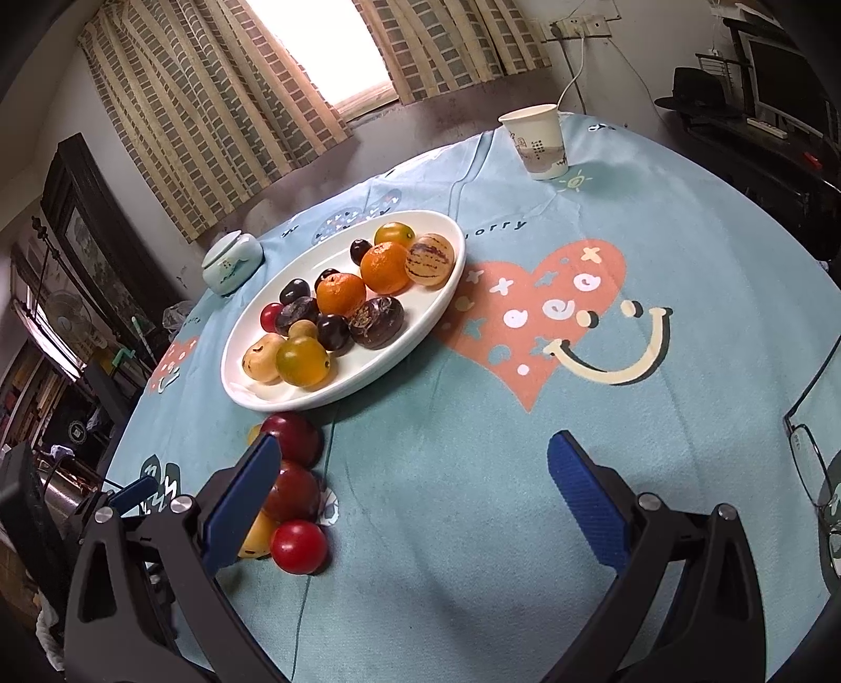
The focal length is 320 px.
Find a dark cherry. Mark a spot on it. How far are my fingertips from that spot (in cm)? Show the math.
Where the fingertips would meet: at (418, 432), depth: about 12.9 cm
Dark cherry: at (334, 333), depth: about 23.6 cm
Ahead = object depth - fingertip depth = 23.6 - 12.9 = 10.7 cm
Right of the fingertips: about -6.2 cm
Down from the fingertips: about -4.4 cm
Total distance = sqrt(ahead^2 + right^2 + down^2) = sqrt(10.7^2 + (-6.2)^2 + (-4.4)^2) = 13.1 cm
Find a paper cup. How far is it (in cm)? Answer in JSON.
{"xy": [532, 126], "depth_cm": 27.6}
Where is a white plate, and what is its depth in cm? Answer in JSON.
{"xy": [416, 302], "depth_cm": 25.6}
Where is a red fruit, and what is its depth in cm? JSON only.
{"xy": [299, 544], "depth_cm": 13.5}
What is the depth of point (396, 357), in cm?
19.7
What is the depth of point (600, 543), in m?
0.064
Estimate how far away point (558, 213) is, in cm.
25.9
